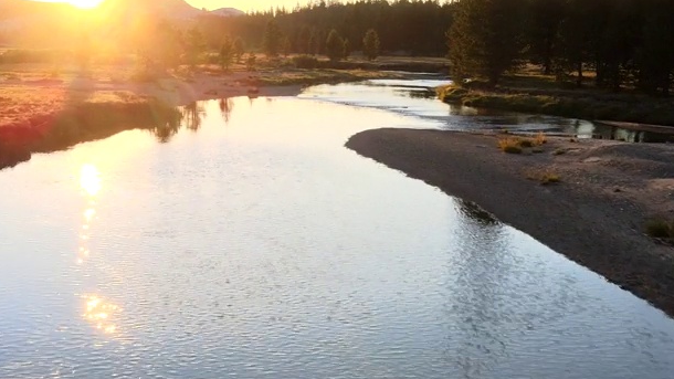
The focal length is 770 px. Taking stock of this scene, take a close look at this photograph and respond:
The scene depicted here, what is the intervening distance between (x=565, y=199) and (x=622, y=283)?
1519cm

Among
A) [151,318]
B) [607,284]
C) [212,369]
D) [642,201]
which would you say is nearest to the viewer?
[212,369]

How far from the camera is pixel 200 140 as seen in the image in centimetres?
7158

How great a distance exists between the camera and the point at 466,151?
6125 cm

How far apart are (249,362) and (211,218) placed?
62.2ft

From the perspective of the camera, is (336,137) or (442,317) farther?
(336,137)

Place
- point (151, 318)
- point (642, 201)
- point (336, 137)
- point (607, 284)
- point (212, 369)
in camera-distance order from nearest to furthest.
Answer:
point (212, 369) → point (151, 318) → point (607, 284) → point (642, 201) → point (336, 137)

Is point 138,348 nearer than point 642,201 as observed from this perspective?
Yes

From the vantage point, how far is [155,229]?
1481 inches

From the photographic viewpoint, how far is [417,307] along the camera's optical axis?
27.9 meters

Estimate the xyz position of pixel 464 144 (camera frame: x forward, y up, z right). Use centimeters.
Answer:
(6513, 365, 1040)

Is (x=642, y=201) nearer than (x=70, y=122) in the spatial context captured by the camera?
Yes

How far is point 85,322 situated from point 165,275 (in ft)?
18.1

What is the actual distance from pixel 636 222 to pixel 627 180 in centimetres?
930

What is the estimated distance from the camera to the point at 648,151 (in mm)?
57998

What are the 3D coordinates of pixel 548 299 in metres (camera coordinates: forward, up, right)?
(28.85, -4.09, 7.71)

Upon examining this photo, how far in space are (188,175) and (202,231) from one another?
16.2 metres

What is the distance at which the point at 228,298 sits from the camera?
27508 millimetres

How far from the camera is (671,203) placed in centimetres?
4209

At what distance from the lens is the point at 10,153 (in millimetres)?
57998

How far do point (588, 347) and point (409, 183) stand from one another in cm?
2819

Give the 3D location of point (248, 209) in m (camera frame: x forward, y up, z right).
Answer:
(42.48, -1.12, -4.96)

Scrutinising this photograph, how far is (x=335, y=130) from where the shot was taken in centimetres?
7860
